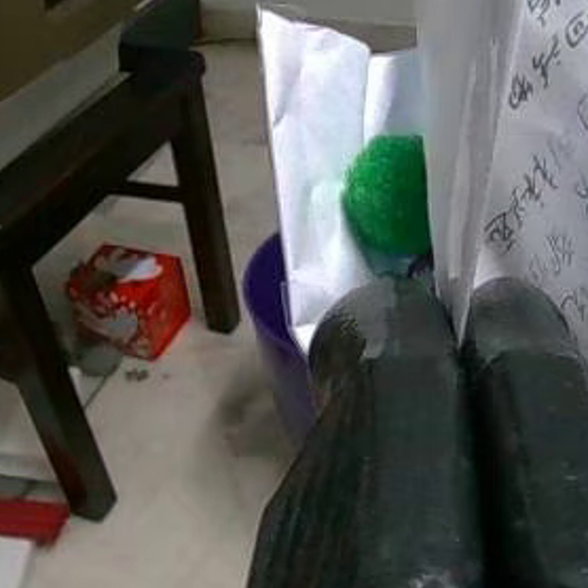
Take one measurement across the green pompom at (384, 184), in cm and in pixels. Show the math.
True size ≈ 1.7 cm
Edge pixels: (381, 136), (389, 252)
Size in pixels = √((389 - 381)² + (252 - 136)²) = 116 px
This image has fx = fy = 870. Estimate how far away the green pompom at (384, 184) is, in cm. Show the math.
Distance = focal length · true size / size in pixels = 870 · 1.7 / 116 = 12.8 cm
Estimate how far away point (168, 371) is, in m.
1.27
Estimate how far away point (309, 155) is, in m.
0.12
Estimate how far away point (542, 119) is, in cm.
10.7
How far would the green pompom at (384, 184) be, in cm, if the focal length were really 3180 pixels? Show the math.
Distance = focal length · true size / size in pixels = 3180 · 1.7 / 116 = 46.6 cm
